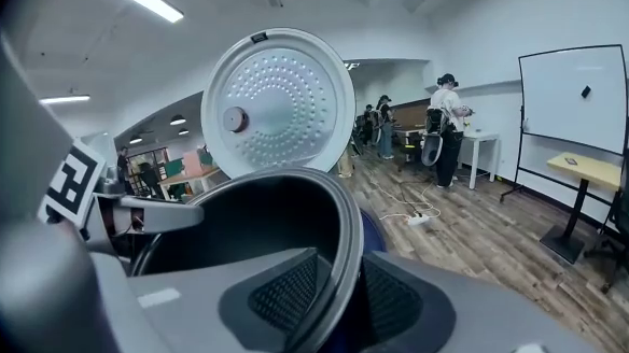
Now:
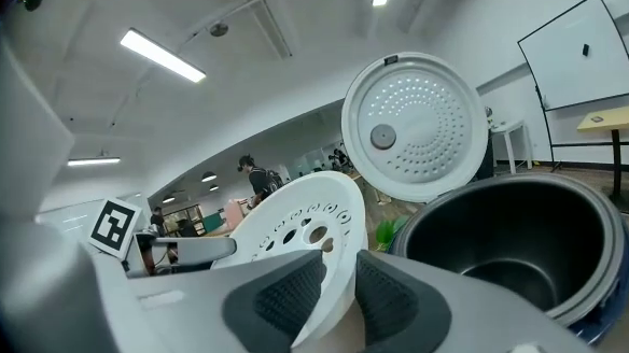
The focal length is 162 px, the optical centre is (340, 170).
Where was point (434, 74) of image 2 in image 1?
[306, 55]
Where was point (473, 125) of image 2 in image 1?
[337, 122]
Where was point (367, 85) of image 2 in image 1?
[232, 65]
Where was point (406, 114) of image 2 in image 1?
[261, 99]
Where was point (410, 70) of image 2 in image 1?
[281, 49]
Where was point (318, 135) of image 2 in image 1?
hidden
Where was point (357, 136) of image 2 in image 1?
[213, 116]
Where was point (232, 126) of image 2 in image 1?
[205, 71]
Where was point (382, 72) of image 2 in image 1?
[251, 49]
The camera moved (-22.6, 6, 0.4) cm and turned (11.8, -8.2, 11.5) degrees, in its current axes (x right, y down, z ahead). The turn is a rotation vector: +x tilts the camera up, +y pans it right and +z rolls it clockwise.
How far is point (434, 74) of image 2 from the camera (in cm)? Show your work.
Match in image 1: (306, 55)
Lens distortion: too large to triangulate
Depth ≈ 25.6 cm
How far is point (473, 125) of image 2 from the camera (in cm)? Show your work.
Match in image 1: (337, 122)
Lens distortion: too large to triangulate
Depth ≈ 24.8 cm
